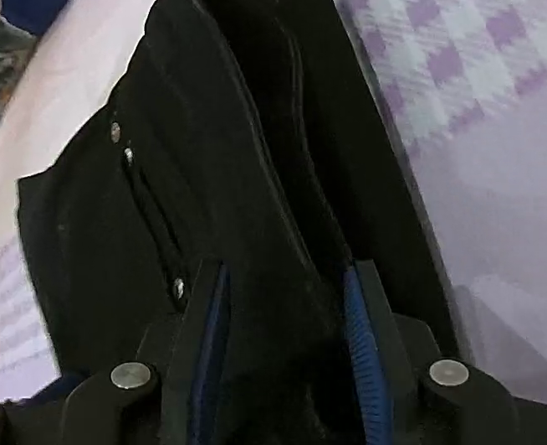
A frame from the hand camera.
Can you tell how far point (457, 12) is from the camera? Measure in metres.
0.168 m
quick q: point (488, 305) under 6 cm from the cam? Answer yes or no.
no
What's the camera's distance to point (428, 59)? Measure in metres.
0.175 m
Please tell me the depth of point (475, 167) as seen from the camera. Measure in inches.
6.2 in
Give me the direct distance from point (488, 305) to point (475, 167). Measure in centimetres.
4.5 cm
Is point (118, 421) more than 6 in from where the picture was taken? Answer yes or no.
no
